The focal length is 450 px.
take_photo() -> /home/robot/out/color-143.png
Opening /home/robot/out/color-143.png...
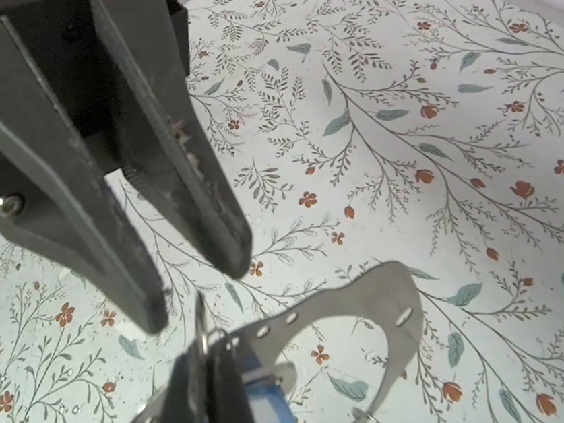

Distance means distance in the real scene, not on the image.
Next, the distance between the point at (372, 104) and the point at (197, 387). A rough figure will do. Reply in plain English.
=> Looks like 44 cm.
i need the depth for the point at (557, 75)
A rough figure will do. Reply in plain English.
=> Its depth is about 47 cm.
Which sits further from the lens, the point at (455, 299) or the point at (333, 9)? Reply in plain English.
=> My answer is the point at (333, 9).
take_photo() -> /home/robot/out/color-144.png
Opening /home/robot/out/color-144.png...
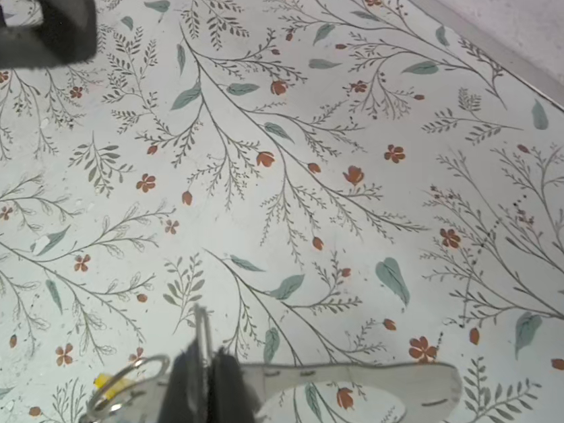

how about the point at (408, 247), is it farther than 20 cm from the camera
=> Yes.
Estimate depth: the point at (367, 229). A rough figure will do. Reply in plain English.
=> I'd say 37 cm.
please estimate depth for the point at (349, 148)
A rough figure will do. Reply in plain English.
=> About 40 cm.
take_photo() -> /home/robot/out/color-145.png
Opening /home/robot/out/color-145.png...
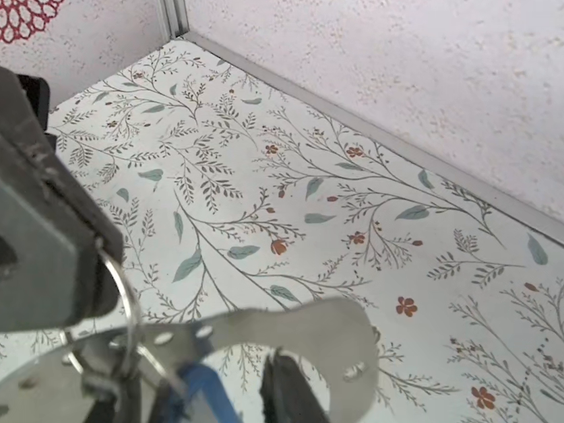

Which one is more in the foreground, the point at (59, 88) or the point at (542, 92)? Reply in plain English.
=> The point at (542, 92) is nearer.
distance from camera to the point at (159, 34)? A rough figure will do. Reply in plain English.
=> Around 75 cm.
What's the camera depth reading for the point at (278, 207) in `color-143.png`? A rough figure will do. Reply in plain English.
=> Approximately 44 cm.
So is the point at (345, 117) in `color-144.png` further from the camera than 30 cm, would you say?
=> Yes.
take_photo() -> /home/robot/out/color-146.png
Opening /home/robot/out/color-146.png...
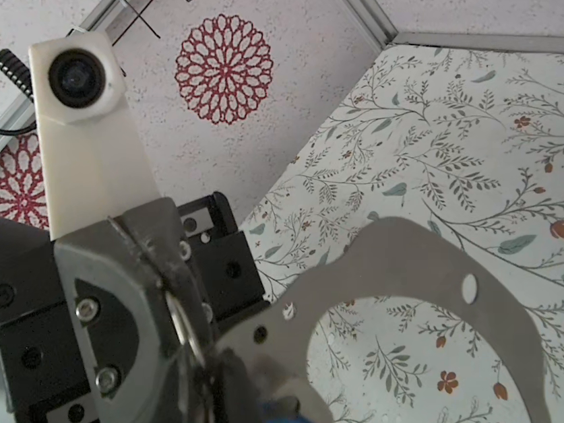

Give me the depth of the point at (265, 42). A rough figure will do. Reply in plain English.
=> Looks like 73 cm.
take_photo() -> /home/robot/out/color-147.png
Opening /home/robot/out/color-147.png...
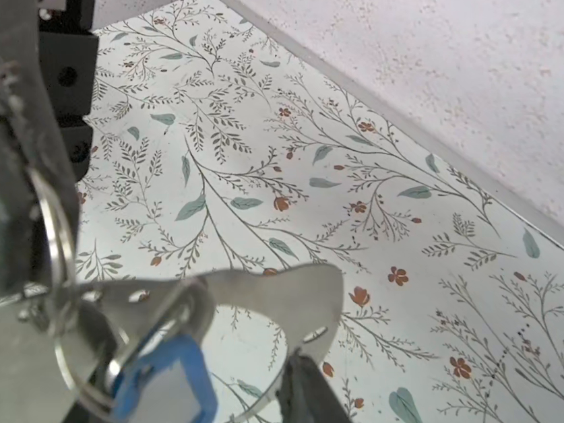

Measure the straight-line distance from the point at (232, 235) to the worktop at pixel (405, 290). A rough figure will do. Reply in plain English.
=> About 15 cm.
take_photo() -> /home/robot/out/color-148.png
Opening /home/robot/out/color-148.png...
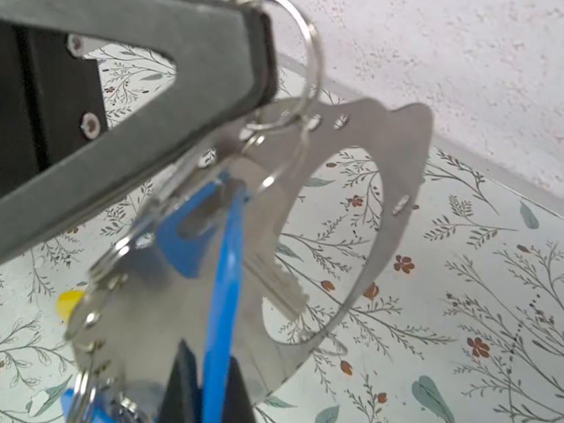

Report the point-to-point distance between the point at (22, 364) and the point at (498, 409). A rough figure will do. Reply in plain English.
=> About 34 cm, straight-line.
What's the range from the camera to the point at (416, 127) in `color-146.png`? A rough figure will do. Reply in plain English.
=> The depth is 61 cm.
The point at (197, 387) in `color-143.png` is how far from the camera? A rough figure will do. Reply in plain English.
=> It's 9 cm away.
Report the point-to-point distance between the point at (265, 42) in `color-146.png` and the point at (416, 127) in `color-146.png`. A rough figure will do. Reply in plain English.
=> roughly 28 cm
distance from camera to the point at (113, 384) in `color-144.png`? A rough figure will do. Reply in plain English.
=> Looks like 32 cm.
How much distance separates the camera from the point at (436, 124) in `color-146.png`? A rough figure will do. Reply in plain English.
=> 58 cm or so.
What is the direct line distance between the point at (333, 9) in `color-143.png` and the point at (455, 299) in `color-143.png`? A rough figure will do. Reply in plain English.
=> Roughly 37 cm in a straight line.
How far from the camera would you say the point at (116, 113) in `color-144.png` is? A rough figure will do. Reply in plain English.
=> It's 41 cm away.
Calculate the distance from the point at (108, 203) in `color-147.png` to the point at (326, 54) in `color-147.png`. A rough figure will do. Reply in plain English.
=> Approximately 36 cm.
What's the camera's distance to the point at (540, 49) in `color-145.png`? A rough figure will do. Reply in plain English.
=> Estimated at 41 cm.
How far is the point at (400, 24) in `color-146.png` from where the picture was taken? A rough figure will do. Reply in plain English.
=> 77 cm from the camera.
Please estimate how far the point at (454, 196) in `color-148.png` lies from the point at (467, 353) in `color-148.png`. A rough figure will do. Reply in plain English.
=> Around 14 cm.
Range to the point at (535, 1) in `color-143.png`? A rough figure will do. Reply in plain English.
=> The camera is 55 cm from the point at (535, 1) in `color-143.png`.
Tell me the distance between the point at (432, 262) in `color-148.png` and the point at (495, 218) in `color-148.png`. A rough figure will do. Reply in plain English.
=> About 8 cm, straight-line.
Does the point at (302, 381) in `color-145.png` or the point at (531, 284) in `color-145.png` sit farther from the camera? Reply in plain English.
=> The point at (531, 284) in `color-145.png`, I'd say.
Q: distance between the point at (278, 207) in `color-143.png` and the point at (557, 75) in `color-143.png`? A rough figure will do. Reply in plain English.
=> About 30 cm, straight-line.
